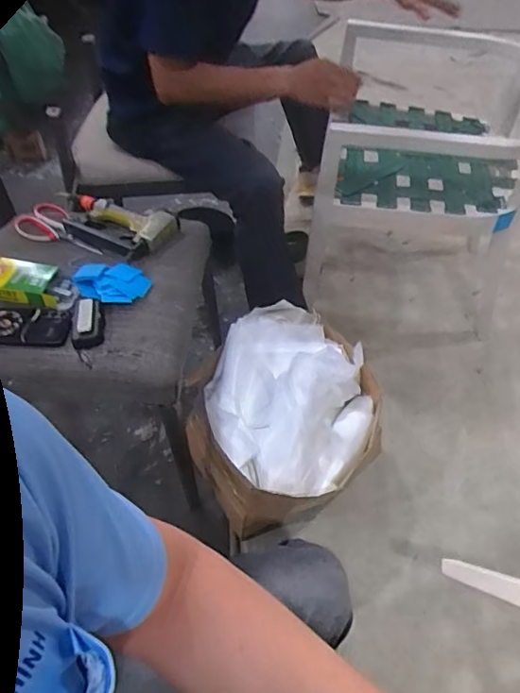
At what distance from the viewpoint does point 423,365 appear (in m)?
1.464

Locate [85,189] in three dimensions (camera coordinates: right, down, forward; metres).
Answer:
(-0.421, -0.380, 1.288)

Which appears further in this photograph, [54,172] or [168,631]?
[54,172]

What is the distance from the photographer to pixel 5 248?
41.49 inches

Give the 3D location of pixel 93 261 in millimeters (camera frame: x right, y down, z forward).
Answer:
(-321, -165, 1028)

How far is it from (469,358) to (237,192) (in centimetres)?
80.2

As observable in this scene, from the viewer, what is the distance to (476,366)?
1462mm

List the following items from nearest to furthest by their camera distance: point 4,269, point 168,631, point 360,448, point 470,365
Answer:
point 168,631
point 4,269
point 360,448
point 470,365

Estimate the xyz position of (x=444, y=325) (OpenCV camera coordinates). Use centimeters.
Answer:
(54.0, -6.2, 155.9)

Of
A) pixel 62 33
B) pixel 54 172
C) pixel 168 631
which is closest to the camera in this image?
pixel 168 631

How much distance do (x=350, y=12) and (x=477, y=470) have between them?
4.095ft

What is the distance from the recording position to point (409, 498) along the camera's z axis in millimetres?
1223

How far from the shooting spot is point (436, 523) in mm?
1186

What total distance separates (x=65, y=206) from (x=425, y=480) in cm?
101.0

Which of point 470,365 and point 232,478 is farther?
point 470,365

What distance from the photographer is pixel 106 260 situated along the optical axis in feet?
3.403

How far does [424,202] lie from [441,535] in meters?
0.746

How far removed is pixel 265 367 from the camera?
1.132m

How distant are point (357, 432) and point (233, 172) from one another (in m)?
0.635

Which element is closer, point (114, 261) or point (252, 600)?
point (252, 600)

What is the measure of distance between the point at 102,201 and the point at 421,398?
0.913 m

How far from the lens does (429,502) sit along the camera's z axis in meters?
1.217

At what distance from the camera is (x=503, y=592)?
73.6 cm
